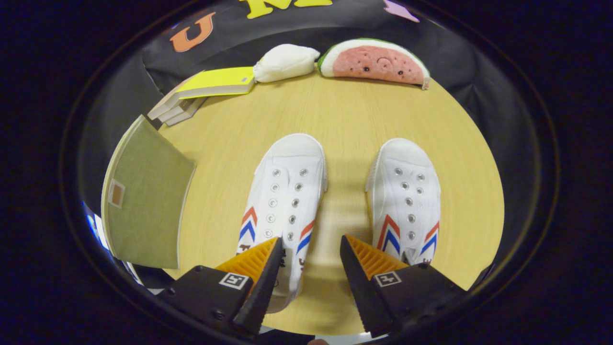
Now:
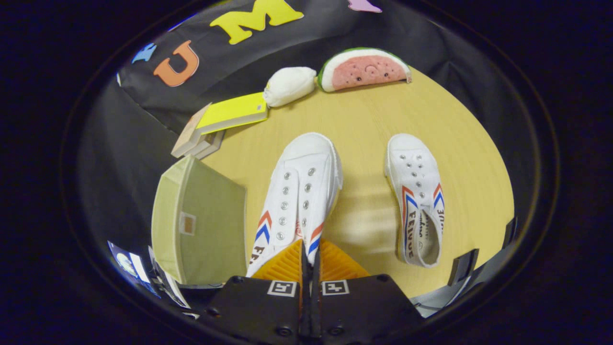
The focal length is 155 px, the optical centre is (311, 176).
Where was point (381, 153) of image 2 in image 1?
[365, 156]
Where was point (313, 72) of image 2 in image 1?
[316, 53]
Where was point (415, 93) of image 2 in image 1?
[429, 102]
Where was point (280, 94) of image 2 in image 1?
[270, 68]
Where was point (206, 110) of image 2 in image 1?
[195, 76]
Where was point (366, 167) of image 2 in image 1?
[336, 171]
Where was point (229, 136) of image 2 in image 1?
[206, 105]
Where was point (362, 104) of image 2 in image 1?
[361, 95]
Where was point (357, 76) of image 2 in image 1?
[366, 65]
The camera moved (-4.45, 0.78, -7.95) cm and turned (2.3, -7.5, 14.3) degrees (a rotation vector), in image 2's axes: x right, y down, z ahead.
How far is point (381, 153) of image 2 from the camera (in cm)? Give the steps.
Same point in image 1: (365, 156)
Lens distortion: too large to triangulate
Estimated depth ≈ 26.8 cm
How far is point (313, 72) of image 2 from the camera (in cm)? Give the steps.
Same point in image 1: (316, 53)
Lens distortion: too large to triangulate
Estimated depth ≈ 38.3 cm
